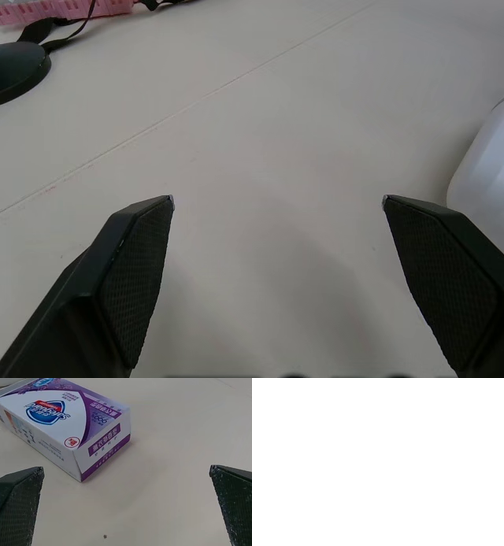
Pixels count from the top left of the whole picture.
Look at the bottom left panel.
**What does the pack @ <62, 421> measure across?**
6.4 centimeters.

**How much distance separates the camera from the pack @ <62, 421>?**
18.0 centimeters.

